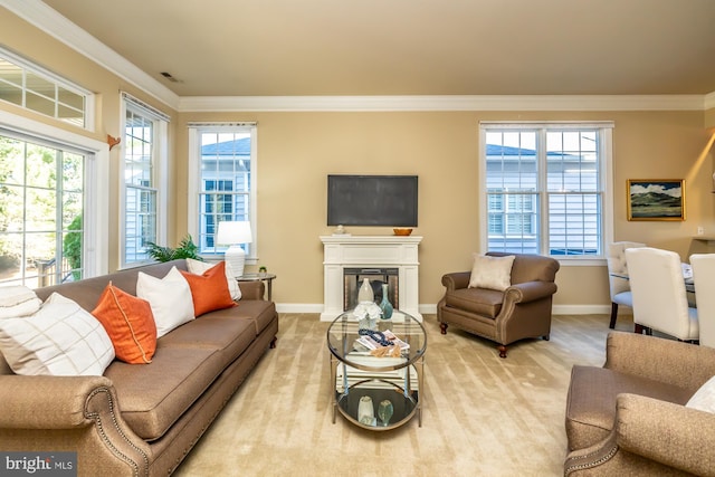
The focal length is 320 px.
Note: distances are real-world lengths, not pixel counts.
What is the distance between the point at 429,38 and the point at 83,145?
3280mm

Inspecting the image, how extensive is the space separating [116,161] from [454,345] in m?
3.92

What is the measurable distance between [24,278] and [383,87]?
12.9ft

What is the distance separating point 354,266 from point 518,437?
258cm

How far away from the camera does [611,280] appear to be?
3.66m

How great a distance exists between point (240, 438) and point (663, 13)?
435cm

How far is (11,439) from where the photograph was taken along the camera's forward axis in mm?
1187

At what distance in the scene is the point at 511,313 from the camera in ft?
9.69

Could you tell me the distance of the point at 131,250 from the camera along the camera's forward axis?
11.8 feet

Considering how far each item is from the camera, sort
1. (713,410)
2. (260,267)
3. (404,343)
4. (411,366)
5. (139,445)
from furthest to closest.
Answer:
(260,267), (411,366), (404,343), (139,445), (713,410)

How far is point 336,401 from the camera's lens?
1943mm

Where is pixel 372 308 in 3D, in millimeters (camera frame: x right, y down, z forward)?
(115, 536, 2432)

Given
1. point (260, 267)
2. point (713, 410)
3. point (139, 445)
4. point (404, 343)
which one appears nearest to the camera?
point (713, 410)

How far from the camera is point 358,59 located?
3.26 metres

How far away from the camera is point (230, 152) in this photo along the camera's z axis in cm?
441

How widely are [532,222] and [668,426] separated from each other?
3.85 metres

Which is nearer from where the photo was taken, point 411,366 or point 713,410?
point 713,410

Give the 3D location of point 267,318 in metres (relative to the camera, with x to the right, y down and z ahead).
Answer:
(-0.80, 0.71, 2.82)

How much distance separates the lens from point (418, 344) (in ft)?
6.78

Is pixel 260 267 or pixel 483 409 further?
pixel 260 267

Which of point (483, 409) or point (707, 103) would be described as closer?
point (483, 409)

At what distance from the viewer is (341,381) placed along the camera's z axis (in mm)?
2152

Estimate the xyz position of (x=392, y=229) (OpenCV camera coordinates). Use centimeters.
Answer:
(47, -12, 428)
